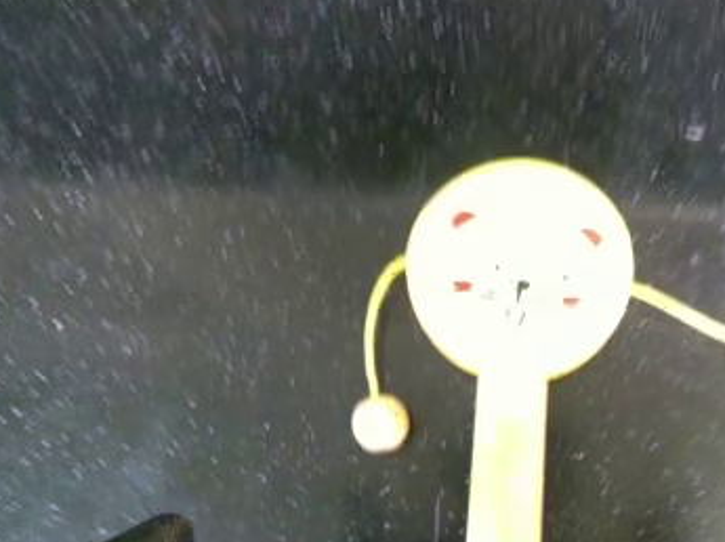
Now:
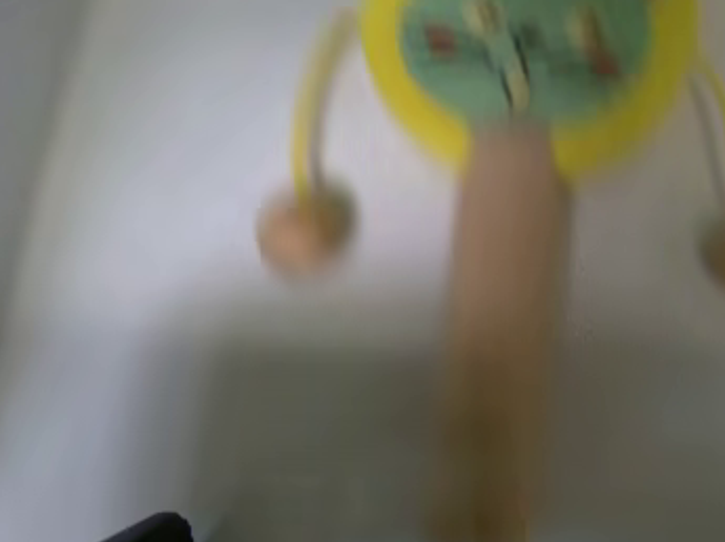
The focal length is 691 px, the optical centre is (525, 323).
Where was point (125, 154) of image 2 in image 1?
out of view
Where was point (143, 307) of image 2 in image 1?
out of view
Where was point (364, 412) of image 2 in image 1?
out of view
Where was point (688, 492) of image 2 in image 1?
out of view
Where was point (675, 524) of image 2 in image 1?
out of view
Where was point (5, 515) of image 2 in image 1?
out of view
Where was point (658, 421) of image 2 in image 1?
out of view
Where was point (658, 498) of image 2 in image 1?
out of view
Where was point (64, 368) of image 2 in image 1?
out of view
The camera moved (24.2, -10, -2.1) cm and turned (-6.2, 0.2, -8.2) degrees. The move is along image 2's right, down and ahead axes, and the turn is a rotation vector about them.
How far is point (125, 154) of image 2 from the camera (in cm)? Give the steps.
Same point in image 1: out of view, so can't triangulate
Estimated depth ≈ 12.0 cm
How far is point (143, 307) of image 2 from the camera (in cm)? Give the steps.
Same point in image 1: out of view, so can't triangulate
Estimated depth ≈ 11.8 cm
